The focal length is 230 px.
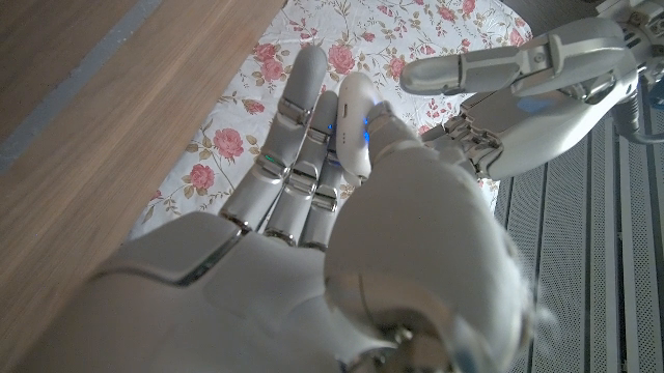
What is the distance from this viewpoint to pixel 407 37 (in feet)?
2.407

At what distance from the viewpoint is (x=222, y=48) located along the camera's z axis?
43.1 cm

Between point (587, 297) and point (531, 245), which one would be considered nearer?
point (587, 297)

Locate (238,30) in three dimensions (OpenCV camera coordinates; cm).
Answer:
(-19.4, -30.0, 45.6)

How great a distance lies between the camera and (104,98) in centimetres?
25.0

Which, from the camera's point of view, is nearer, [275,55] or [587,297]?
[275,55]

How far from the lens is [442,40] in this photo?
0.780 m

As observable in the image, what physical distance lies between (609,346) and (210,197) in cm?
149.8

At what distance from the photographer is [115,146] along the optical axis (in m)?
0.296

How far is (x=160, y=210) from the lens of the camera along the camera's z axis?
17.85 inches

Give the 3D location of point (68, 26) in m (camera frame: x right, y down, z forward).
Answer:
(-0.221, -0.128, 0.191)

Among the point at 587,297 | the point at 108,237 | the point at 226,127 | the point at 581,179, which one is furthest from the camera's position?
the point at 581,179

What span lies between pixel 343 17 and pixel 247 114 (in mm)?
407

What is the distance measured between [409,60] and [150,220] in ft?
2.557

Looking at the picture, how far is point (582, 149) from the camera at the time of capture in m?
1.301

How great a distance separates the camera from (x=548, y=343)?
41.21 inches

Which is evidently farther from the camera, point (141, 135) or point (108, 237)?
point (108, 237)

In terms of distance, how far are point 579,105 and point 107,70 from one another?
0.415 meters

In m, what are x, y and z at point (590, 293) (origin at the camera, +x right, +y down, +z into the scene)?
(1.118, 0.404, 1.015)

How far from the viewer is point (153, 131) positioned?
35.3 centimetres

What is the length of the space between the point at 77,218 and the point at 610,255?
1731 millimetres

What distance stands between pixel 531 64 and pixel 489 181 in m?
0.748

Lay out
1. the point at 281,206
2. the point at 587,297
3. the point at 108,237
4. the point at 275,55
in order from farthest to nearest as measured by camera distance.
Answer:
the point at 587,297 > the point at 275,55 > the point at 108,237 > the point at 281,206
